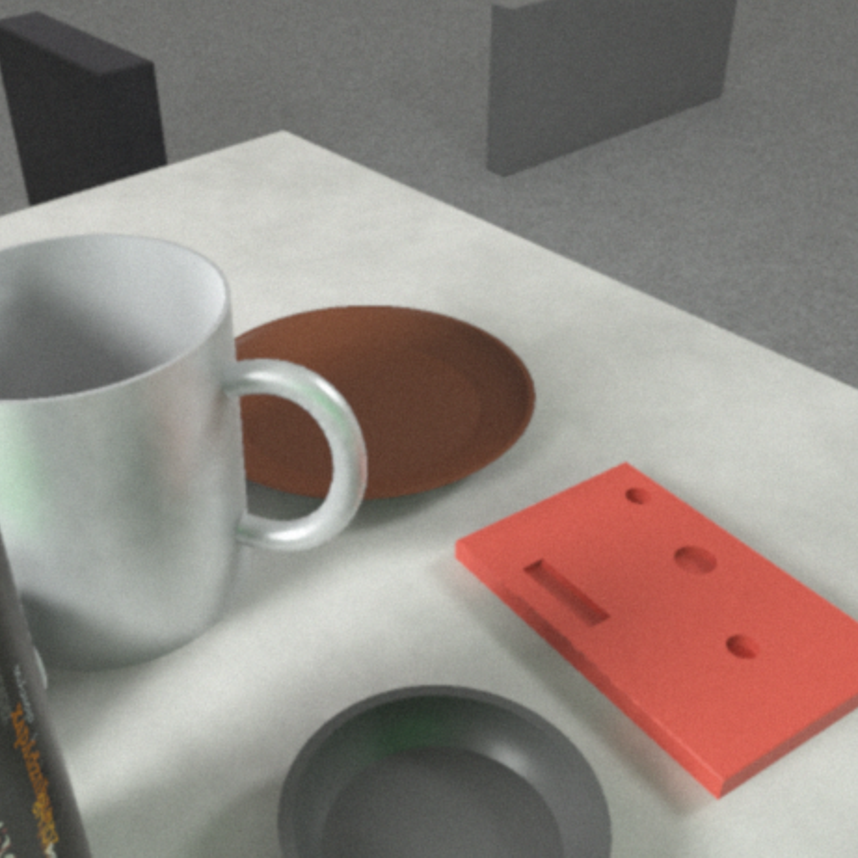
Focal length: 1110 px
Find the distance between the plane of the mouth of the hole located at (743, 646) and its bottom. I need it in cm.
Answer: 0.5
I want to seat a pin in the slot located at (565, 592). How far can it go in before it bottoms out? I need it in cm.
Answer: 0.3
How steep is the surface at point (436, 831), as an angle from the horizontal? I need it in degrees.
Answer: 0
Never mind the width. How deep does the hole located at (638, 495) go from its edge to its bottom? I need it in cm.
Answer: 0.6
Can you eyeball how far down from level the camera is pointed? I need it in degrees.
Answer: 35
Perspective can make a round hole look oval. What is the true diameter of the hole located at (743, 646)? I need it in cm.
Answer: 1.0
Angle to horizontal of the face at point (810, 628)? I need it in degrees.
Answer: 0
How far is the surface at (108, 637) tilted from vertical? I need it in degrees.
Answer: 2
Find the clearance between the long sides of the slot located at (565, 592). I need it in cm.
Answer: 0.9
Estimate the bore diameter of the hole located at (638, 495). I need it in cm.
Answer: 0.9
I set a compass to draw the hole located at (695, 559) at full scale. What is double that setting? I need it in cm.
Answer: 1.4
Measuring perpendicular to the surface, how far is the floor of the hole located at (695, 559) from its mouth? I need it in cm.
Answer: 0.4
